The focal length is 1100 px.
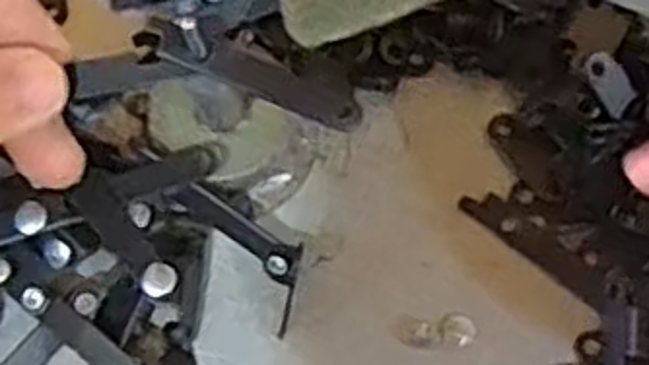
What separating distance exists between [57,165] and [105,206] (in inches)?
1.09

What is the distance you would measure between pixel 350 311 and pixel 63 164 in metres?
0.08

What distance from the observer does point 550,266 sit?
0.954 ft

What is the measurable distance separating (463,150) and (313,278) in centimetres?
5.4

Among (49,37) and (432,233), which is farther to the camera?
(432,233)

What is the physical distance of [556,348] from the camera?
11.23 inches

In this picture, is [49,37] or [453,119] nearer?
[49,37]

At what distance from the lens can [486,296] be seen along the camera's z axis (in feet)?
0.95

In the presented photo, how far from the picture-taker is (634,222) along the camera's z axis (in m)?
0.28

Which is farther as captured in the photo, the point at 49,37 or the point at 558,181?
the point at 558,181

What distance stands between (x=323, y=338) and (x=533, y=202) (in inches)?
2.63

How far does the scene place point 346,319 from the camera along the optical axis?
0.29 m

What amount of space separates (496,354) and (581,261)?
1.33 inches

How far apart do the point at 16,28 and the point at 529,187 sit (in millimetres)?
139

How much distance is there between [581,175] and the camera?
28.9 centimetres

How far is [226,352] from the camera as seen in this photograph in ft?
0.94

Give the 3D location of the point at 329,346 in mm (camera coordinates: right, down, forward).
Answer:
(1, 43, 287)

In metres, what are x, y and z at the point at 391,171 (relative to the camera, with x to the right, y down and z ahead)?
(0.018, -0.003, 0.299)

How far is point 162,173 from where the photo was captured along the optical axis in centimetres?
28.9

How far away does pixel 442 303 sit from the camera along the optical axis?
0.946 feet

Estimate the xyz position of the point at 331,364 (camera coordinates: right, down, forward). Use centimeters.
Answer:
(0.2, 4.7, 28.6)
